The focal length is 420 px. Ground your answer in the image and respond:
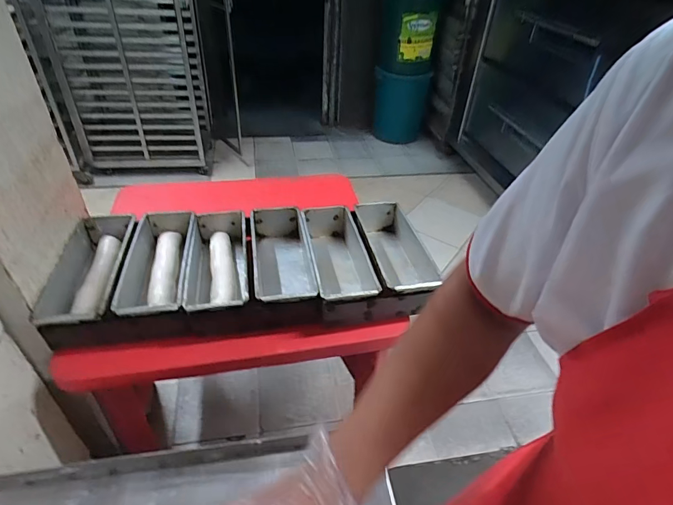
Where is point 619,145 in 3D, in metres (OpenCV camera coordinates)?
(0.150, -0.057, 0.220)

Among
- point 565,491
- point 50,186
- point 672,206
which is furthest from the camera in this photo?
point 50,186

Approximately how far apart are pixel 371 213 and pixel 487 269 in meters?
0.861

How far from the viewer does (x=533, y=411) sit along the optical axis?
156.2 centimetres

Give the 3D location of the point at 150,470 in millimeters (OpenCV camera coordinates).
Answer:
(-232, 272, 518)

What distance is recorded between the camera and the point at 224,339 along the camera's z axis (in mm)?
894

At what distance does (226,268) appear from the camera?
3.447 ft

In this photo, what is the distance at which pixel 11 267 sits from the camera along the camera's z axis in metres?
0.765

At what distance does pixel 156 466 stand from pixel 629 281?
0.551 m

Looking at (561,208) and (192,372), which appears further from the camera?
(192,372)

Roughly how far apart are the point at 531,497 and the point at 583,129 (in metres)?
0.300

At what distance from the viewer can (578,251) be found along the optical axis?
0.242 m

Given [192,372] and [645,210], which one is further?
[192,372]

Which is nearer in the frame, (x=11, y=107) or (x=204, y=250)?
(x=11, y=107)

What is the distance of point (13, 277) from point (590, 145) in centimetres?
91.7

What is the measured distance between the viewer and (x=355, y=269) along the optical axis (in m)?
1.092

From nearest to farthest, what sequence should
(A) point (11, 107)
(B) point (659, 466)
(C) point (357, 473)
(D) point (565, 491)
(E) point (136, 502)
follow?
(B) point (659, 466)
(D) point (565, 491)
(C) point (357, 473)
(E) point (136, 502)
(A) point (11, 107)

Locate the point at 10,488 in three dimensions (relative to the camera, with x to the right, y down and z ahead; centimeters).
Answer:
(-39.0, 28.2, 49.7)

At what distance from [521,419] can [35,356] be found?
153.6cm

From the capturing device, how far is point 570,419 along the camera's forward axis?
0.248 meters

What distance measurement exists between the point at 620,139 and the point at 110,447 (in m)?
1.266

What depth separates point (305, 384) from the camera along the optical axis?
1.634 metres

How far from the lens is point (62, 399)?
0.953 meters
